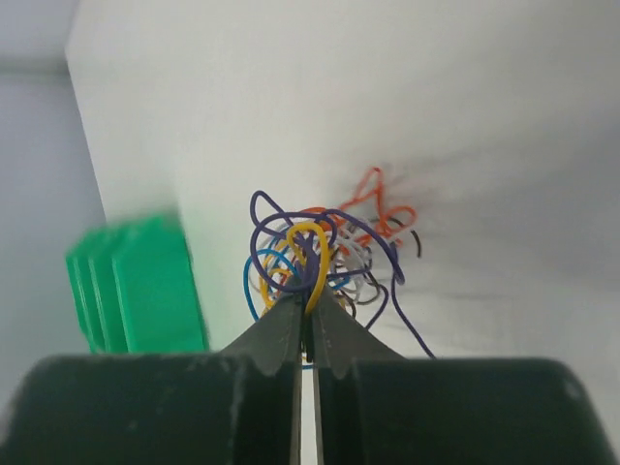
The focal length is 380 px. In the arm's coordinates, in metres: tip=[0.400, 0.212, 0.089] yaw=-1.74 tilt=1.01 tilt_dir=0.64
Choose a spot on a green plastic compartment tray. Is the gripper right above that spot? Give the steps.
Green plastic compartment tray: at (130, 266)
Going straight down, the gripper lands at: (418, 246)
Error right in the picture ≈ -0.274 m
Error up in the picture ≈ -0.066 m
Picture right, in the arm's axes = (cos(yaw), sin(yaw)) = (cos(-1.74), sin(-1.74)) = (-0.168, -0.986)
Picture up, in the arm's axes = (-sin(yaw), cos(yaw)) = (0.986, -0.168)
Move = error right * picture right + error up * picture up = -0.274 * (-0.168, -0.986) + (-0.066) * (0.986, -0.168) = (-0.019, 0.281) m
New position = tip + move = (0.400, 0.212) + (-0.019, 0.281) = (0.381, 0.493) m
Length of the move = sqrt((-0.019)^2 + 0.281^2) = 0.282 m
Lined up (within 0.02 m)? 0.282 >= 0.02, so no
